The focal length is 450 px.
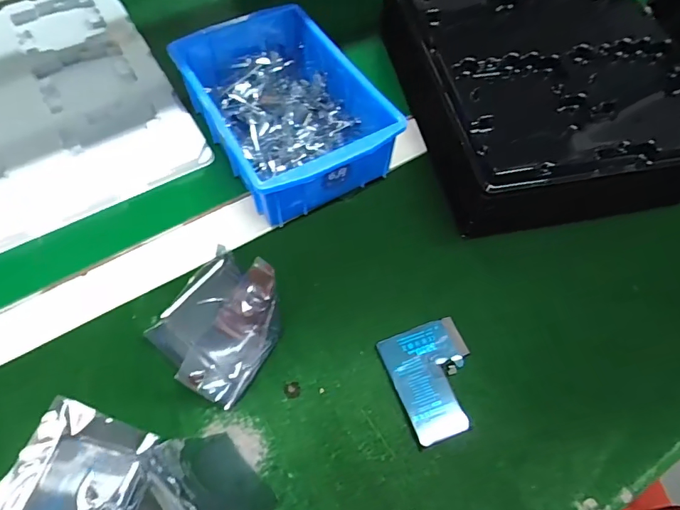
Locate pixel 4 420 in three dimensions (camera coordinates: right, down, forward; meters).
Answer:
(-0.228, 0.112, 0.298)

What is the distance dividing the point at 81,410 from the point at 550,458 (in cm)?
31.2

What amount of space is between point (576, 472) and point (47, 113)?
1.760 feet

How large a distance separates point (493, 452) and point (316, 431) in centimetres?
11.7

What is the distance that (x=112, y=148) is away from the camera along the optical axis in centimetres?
41.4

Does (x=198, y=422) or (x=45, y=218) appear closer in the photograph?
(x=198, y=422)

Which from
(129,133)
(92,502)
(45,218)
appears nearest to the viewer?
(92,502)

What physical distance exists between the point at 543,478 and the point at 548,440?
0.080ft

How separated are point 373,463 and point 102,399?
0.189 metres

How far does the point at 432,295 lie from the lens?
35.4 cm

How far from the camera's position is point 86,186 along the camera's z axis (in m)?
0.395

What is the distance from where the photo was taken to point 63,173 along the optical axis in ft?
1.304

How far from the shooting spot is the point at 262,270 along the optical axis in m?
0.306

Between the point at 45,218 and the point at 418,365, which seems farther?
the point at 45,218

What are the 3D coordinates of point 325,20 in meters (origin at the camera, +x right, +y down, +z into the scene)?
(-0.019, -0.302, 0.575)

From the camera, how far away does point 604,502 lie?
0.284m

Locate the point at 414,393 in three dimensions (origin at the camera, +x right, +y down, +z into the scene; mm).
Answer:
(51, 96, 311)

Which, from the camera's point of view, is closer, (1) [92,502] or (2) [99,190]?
(1) [92,502]

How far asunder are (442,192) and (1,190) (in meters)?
0.387

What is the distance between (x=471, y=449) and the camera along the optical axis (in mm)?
295

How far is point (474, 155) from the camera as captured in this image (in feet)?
1.107

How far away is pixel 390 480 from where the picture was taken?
28.7 centimetres

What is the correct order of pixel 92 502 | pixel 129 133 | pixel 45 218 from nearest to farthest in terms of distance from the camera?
pixel 92 502
pixel 45 218
pixel 129 133
